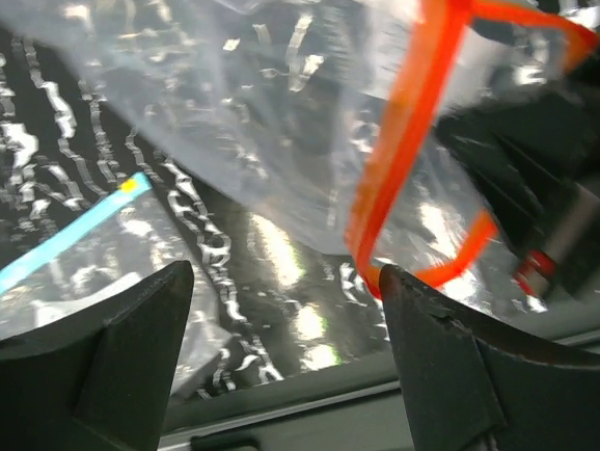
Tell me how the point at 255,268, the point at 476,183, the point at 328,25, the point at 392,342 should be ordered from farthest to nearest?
the point at 255,268 > the point at 328,25 > the point at 476,183 > the point at 392,342

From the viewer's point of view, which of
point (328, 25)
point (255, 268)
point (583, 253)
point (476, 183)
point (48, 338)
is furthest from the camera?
point (255, 268)

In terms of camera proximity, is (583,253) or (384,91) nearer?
(583,253)

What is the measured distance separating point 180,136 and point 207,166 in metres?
0.035

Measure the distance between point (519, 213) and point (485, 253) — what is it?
18.1 cm

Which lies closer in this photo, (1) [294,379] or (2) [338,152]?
(2) [338,152]

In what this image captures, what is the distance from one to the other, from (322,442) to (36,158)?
37.4 centimetres

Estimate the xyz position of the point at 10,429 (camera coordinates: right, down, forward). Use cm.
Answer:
(-4.3, 3.0, 5.9)

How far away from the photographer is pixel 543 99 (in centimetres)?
13.0

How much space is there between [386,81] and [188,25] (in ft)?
0.556

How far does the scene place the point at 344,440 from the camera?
36.6 centimetres

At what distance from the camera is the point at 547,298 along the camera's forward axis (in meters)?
0.133

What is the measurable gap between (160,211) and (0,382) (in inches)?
12.62

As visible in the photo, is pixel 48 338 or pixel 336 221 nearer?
pixel 48 338

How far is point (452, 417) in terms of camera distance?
87 mm

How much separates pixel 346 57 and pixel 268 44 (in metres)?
0.064

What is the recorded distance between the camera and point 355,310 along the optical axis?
0.347 m

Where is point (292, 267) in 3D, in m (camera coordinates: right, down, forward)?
(-0.007, 0.036, 0.350)

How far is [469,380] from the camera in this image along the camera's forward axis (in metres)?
0.079

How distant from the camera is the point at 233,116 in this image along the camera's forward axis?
1.105 ft

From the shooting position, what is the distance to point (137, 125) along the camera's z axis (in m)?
0.351

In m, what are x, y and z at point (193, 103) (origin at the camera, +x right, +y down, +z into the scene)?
(-0.090, -0.104, 0.340)

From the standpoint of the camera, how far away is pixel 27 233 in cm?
38.6
